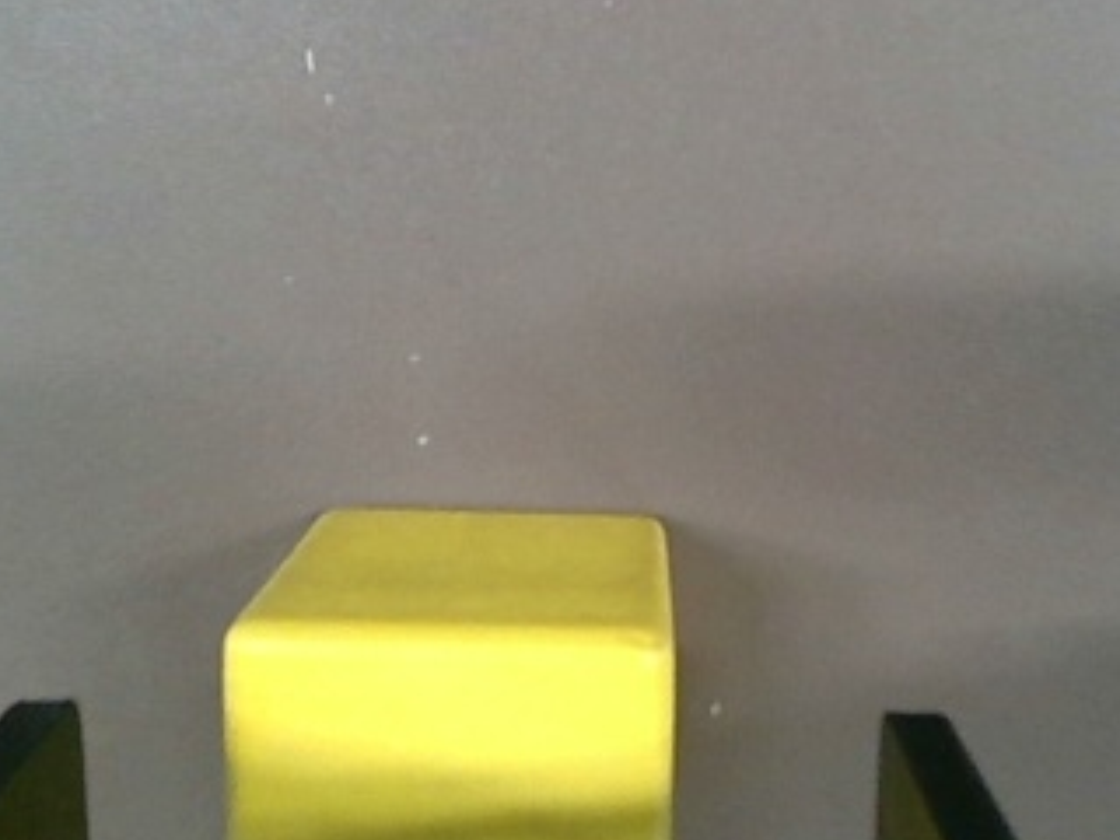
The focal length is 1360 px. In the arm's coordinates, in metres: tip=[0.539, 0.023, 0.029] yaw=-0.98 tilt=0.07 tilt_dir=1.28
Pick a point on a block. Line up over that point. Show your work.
Block: pixel (456, 764)
Going straight down, the gripper lands at: (493, 746)
Error right in the picture ≈ -0.002 m
Error up in the picture ≈ 0.005 m
Picture right, in the arm's axes = (cos(yaw), sin(yaw)) = (cos(-0.98), sin(-0.98)) = (0.557, -0.830)
Picture up, in the arm's axes = (-sin(yaw), cos(yaw)) = (0.830, 0.557)
Move = error right × picture right + error up × picture up = -0.002 × (0.557, -0.830) + 0.005 × (0.830, 0.557) = (0.003, 0.004) m
Target = tip + move = (0.539, 0.023) + (0.003, 0.004) = (0.542, 0.027) m
Length of the move = √(0.003² + 0.004²) = 0.005 m
Already lined up (within 0.02 m)? 0.005 < 0.02, so yes
